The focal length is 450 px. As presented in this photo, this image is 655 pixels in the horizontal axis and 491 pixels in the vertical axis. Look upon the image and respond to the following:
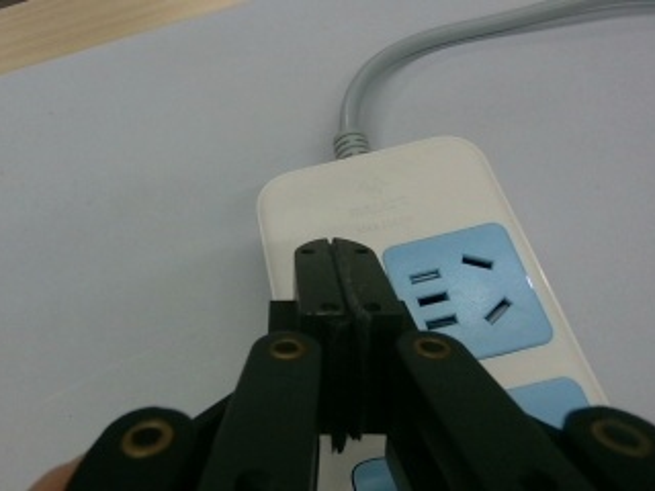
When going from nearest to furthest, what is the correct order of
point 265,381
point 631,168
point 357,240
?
point 265,381 < point 357,240 < point 631,168

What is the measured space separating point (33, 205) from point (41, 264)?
0.030 meters

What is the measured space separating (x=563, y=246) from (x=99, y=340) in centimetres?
15.9

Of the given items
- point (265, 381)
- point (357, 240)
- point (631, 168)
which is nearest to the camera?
point (265, 381)

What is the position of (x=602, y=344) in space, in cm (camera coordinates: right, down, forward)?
(8.1, 2.9, 13.7)

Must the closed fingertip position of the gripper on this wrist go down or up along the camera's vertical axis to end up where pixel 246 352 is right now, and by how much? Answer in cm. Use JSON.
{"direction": "down", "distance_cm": 2.7}

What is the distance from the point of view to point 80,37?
0.840 feet

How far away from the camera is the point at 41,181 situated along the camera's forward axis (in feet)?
0.588

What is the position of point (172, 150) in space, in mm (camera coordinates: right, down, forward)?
(-65, -40, 182)

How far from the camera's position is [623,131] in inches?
6.68

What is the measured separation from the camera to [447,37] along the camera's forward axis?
194 mm

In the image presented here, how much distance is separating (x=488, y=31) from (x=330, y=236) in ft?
0.434

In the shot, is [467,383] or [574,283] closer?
[467,383]

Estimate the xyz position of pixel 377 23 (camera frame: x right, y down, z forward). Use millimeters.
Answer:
(23, -102, 206)

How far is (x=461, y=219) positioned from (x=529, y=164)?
59 millimetres

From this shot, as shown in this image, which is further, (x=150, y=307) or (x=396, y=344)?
(x=150, y=307)

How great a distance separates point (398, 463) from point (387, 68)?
16.3 cm

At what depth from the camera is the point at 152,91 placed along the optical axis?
0.198 m

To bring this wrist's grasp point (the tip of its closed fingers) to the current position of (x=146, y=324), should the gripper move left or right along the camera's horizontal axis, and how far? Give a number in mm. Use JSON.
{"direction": "left", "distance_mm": 63}

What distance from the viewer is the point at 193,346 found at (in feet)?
0.472

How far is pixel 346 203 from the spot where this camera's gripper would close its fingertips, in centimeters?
2.6

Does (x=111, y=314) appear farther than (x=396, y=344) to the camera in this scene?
Yes

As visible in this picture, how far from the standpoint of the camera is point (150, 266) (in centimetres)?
15.8

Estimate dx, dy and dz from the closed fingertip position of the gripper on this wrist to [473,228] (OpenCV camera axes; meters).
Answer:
(0.038, -0.012, 0.009)

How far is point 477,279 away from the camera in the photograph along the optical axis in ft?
0.383

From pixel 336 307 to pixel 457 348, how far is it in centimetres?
2.1

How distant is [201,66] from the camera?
0.203 meters
